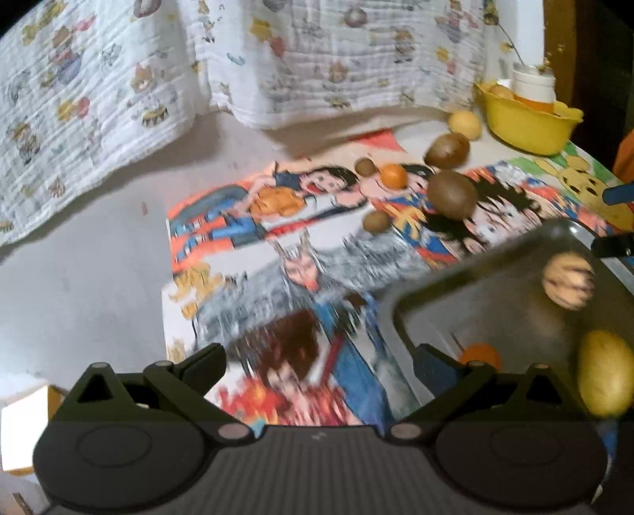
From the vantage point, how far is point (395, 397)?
0.617 feet

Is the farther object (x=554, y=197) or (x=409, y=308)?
(x=554, y=197)

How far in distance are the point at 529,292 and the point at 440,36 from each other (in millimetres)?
403

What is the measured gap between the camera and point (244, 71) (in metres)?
0.25

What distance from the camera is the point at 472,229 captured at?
29.1 cm

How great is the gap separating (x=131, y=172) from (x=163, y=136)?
0.09 metres

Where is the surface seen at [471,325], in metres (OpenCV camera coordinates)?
(0.123, 0.042, 0.214)

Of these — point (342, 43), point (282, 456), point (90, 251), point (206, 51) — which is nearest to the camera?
point (282, 456)

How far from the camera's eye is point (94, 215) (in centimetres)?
33.5

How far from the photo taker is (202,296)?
0.849 ft

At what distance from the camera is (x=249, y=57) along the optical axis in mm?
240

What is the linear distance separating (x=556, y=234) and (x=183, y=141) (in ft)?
1.60

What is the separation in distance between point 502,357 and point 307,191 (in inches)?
11.95

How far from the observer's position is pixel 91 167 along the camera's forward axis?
10.99 inches

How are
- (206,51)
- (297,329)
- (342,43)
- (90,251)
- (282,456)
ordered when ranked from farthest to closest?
1. (90,251)
2. (342,43)
3. (206,51)
4. (297,329)
5. (282,456)

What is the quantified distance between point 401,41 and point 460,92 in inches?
6.17

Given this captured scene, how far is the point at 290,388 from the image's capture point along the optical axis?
0.20 metres

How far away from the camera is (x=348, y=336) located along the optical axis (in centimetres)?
22.2

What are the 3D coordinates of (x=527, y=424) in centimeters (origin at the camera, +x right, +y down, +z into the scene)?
(5.0, 3.6, 5.0)

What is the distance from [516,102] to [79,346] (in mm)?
942

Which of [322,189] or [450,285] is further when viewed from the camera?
[322,189]

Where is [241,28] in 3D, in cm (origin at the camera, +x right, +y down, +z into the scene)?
(-8.1, -25.4, 21.5)

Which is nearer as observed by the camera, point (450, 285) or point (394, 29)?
point (450, 285)
